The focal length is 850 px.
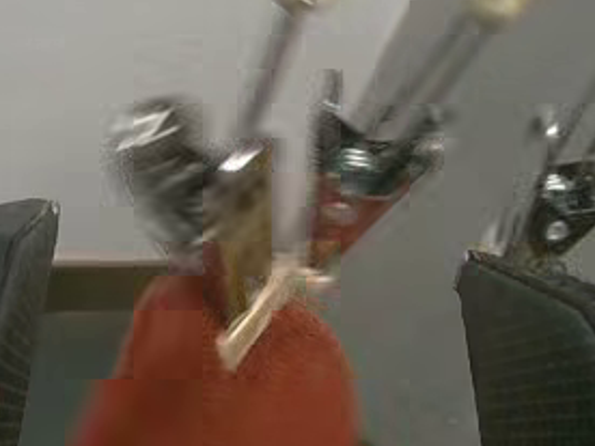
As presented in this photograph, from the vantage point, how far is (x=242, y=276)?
13.5cm

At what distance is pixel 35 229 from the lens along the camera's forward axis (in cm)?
8.6

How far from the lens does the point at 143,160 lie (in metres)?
0.13

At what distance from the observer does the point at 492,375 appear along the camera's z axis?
101 mm

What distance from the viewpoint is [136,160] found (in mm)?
131

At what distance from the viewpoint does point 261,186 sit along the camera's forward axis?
13.7 centimetres

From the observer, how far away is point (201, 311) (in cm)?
13.6

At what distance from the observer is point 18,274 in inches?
3.05
